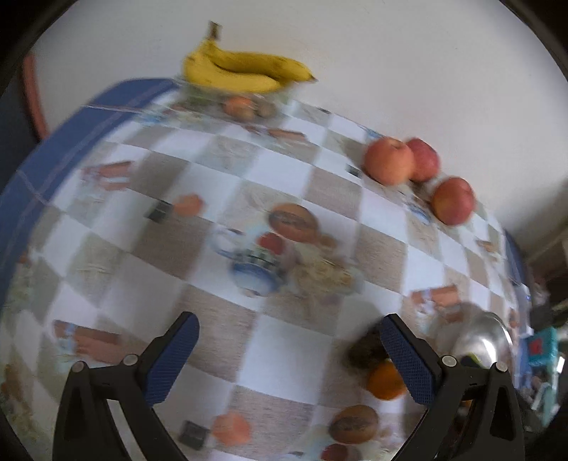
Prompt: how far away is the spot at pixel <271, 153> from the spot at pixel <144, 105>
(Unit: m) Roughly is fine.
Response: Around 0.28 m

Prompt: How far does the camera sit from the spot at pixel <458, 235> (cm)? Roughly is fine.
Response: Around 28 cm

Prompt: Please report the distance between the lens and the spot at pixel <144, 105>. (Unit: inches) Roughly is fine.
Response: Around 11 in

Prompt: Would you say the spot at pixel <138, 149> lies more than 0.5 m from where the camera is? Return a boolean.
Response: False

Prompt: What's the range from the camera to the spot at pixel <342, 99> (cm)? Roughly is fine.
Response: Around 32 cm

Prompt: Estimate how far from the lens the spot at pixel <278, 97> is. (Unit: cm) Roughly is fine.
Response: Around 25 cm

